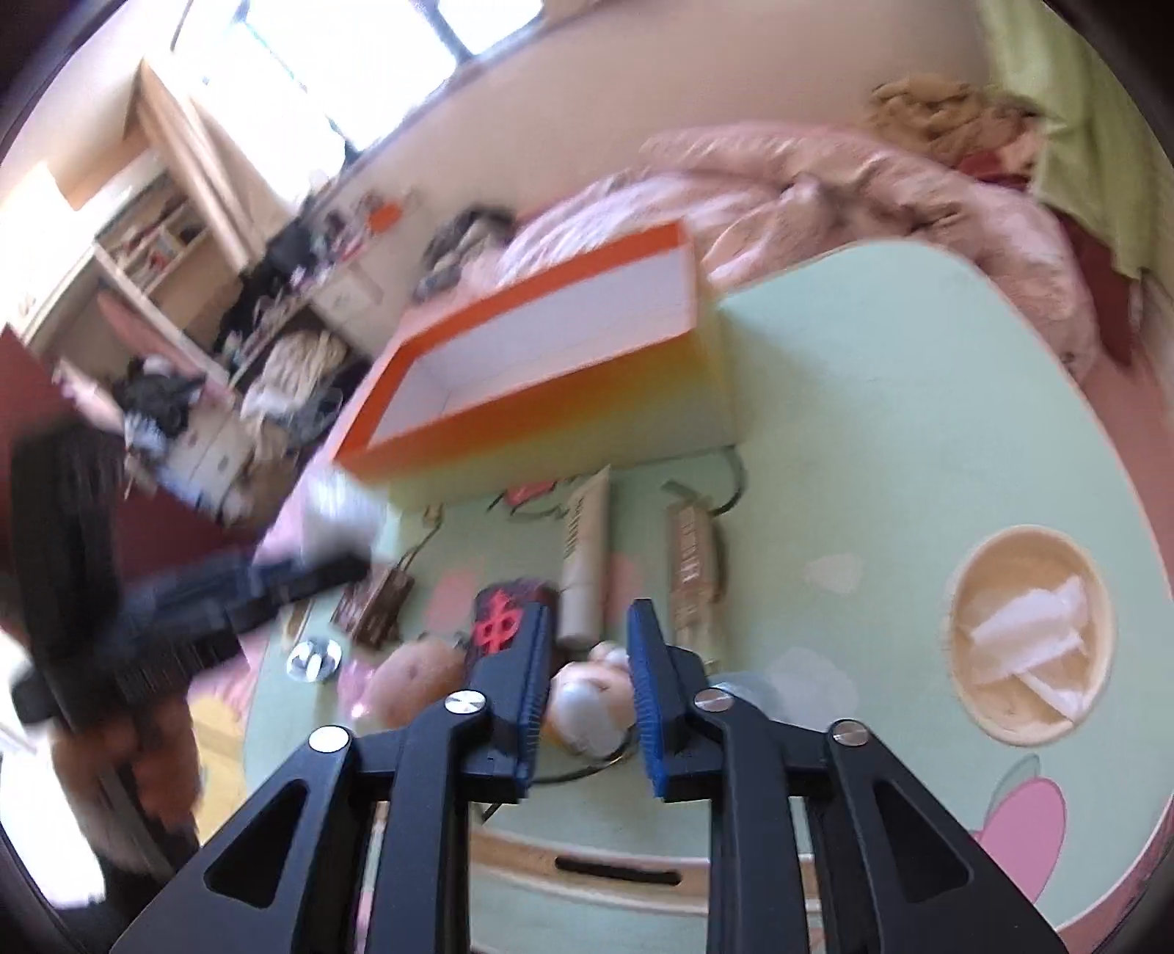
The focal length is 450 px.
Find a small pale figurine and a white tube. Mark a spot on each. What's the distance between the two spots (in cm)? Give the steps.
Small pale figurine: at (591, 705), depth ≈ 13.3 cm
White tube: at (588, 558), depth ≈ 18.8 cm
Gap across the image ≈ 4.1 cm
Depth gap = 18.8 − 13.3 = 5.5 cm
Total distance = √(gap across the image² + depth gap²) = √(4.1² + 5.5²) = 6.9 cm
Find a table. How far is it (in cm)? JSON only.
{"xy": [881, 412], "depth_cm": 17.2}
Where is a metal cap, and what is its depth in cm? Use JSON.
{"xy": [316, 657], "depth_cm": 25.8}
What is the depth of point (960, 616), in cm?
11.4
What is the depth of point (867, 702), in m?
0.12
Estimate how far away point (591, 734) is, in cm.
13.3
